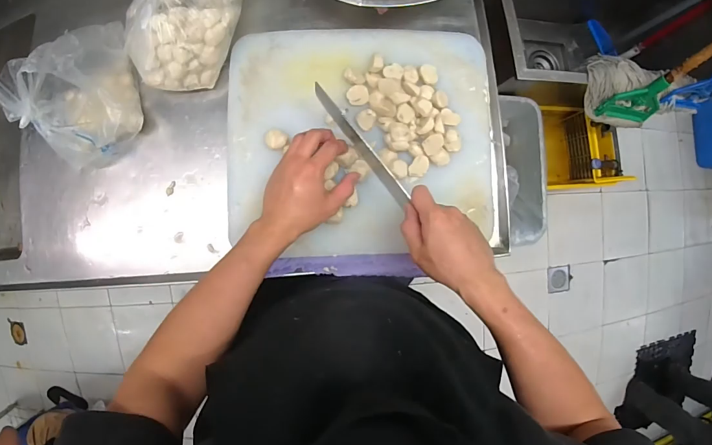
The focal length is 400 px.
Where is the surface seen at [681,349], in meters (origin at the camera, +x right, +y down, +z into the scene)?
(1.806, 0.693, 1.576)

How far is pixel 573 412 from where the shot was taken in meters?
0.343

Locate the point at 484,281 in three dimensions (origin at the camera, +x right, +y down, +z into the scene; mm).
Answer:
(142, 65, 423)

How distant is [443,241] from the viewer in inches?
17.08

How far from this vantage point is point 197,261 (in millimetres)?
578

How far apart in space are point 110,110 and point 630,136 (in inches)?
77.37

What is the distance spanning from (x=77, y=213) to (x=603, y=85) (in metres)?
1.108

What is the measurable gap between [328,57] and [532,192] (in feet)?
2.372

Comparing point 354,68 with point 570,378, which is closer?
point 570,378

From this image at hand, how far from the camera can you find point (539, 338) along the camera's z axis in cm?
40.0

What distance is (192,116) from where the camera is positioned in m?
0.580

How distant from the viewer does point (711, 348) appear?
5.124ft

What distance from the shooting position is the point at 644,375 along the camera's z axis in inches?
60.63

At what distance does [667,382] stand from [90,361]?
290.7cm

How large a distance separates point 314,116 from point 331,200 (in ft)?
0.439

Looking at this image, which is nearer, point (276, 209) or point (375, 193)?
point (276, 209)

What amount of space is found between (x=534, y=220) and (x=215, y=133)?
830 mm

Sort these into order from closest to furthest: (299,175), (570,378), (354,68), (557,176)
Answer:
(570,378)
(299,175)
(354,68)
(557,176)

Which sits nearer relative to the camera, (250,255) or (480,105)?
(250,255)

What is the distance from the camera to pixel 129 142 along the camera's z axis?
579 mm

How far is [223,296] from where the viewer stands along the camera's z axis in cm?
41.5

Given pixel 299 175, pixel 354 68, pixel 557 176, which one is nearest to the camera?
pixel 299 175

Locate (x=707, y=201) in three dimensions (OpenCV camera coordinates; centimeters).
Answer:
(194.0, -14.3, 156.4)
